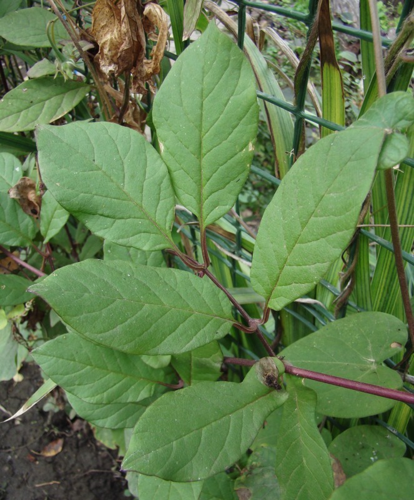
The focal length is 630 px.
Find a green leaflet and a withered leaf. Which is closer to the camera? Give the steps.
Green leaflet: pixel (208, 124), depth ≈ 25.4 cm
Withered leaf: pixel (161, 42), depth ≈ 30.8 cm
Depths: 25.4 < 30.8
Closer to the camera: green leaflet
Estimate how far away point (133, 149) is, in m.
0.261
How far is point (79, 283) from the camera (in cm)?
23.4
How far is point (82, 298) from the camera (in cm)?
23.2
